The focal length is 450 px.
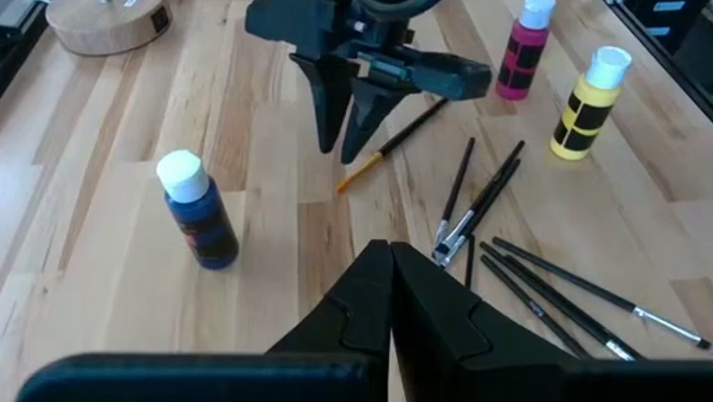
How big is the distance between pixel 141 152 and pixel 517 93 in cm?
37.2

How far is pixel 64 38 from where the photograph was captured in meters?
0.510

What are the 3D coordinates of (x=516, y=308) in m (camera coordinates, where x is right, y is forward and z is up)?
(0.112, 0.318, -0.075)

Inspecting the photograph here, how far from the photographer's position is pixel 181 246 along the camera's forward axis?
352mm

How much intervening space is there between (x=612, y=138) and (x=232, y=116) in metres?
0.367

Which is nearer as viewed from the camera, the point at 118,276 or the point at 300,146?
the point at 118,276

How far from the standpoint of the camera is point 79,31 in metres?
0.498

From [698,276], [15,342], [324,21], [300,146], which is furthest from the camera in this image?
[300,146]

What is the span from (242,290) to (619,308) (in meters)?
0.267

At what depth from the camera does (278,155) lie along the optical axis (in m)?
0.414

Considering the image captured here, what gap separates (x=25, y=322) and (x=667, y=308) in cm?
45.2

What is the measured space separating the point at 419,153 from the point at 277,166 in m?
0.130

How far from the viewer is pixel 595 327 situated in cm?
30.4

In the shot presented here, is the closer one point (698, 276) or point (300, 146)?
point (698, 276)

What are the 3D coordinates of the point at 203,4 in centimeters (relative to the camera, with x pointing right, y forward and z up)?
(-20.5, 59.2, 26.3)

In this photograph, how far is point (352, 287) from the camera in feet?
0.262

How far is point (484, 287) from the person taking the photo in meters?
0.328

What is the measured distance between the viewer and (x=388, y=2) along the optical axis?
26.8cm

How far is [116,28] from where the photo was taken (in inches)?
19.80

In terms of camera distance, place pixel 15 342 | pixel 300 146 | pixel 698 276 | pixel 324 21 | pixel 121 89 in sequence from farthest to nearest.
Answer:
pixel 121 89, pixel 300 146, pixel 698 276, pixel 15 342, pixel 324 21

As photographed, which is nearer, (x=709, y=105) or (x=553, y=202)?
(x=553, y=202)

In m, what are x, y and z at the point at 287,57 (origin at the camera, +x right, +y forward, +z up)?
(-0.080, 0.510, 0.164)

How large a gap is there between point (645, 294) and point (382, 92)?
235mm
